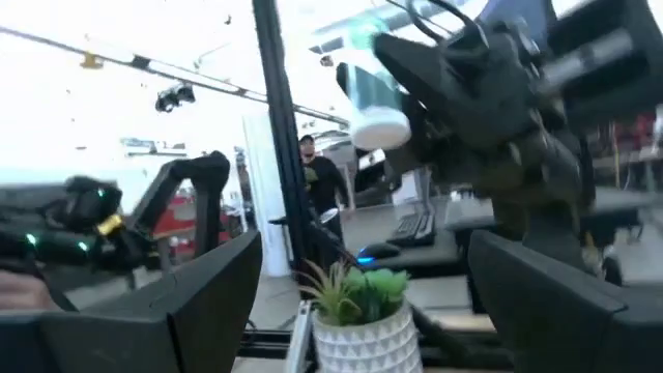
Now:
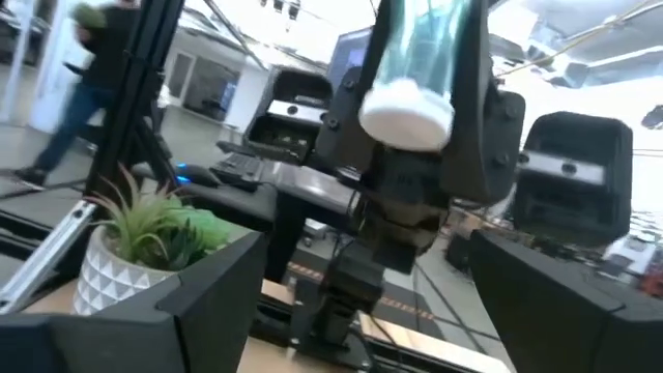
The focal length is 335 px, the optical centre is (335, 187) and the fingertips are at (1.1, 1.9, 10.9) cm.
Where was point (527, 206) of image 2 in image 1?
[581, 110]
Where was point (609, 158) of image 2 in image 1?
[624, 17]
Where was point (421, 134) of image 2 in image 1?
[391, 133]
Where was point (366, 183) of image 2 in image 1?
[442, 178]
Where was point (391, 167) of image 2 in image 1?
[446, 157]
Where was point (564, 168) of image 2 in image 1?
[582, 62]
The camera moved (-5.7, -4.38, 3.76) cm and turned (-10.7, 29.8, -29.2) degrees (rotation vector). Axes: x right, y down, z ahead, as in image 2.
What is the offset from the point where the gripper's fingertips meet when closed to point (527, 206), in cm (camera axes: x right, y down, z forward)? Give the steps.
Match in image 1: (581, 110)
Lens distortion: small
Without the rotation = (581, 110) rotated by (10.7, -29.8, 29.2) degrees = (400, 136)
Parallax in x = 400 − 527 = -127 px
Pixels from centre = 400 − 335 = 65 px
Depth = (focal length × move right − pixels from centre × move ahead) ÷ parallax = (335 × (-5.7) − 65 × 3.76) ÷ (-127) = (-1909.5 − 244.4) ÷ (-127) = -2153.9 ÷ (-127) = 17.0 cm
Right of the camera = (x − centre x) × depth ÷ focal length = (527 − 335) × 17.0 ÷ 335 = 9.7 cm
Down from the camera = (y − centre y) × depth ÷ focal length = (206 − 187) × 17.0 ÷ 335 = 1.0 cm
Offset = (right, down, depth) − fingertips = (9.7, 1.0, 17.0) − (1.1, 1.9, 10.9) = (8.6, -0.9, 6.1) cm
Would closing now pinch that exact spot? no
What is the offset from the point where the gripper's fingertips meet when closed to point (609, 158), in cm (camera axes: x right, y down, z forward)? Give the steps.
Match in image 1: (624, 17)
Lens distortion: small
Without the rotation = (624, 17) rotated by (10.7, -29.8, 29.2) degrees = (460, 89)
Parallax in x = 460 − 609 = -149 px
Pixels from centre = 460 − 335 = 125 px
Depth = (focal length × move right − pixels from centre × move ahead) ÷ parallax = (335 × (-5.7) − 125 × 3.76) ÷ (-149) = (-1909.5 − 470) ÷ (-149) = -2379.5 ÷ (-149) = 16.0 cm
Right of the camera ≈ 13.3 cm
Down from the camera ≈ -1.4 cm
Offset = (right, down, depth) − fingertips = (13.3, -1.4, 16.0) − (1.1, 1.9, 10.9) = (12.2, -3.3, 5.1) cm
Would closing now pinch that exact spot? no
